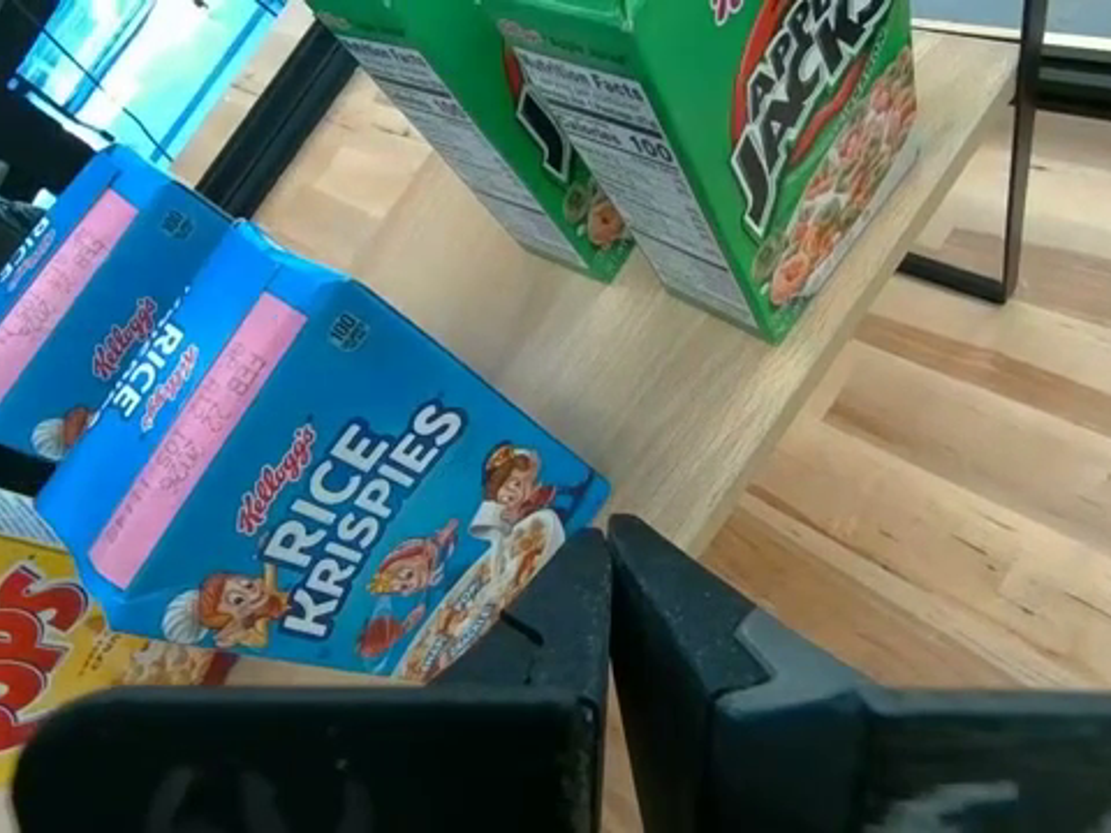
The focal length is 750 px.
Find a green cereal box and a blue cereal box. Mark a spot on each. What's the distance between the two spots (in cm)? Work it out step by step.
Green cereal box: at (732, 102), depth ≈ 14.8 cm
Blue cereal box: at (311, 500), depth ≈ 14.4 cm
Offset in the image plane ≈ 11.3 cm
Depth offset = 14.8 - 14.4 = 0.4 cm
Straight-line distance = sqrt(offset in the image plane^2 + depth offset^2) = sqrt(11.3^2 + 0.4^2) = 11.3 cm
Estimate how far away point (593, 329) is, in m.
0.25
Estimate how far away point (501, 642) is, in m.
0.07
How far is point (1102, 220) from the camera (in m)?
0.33
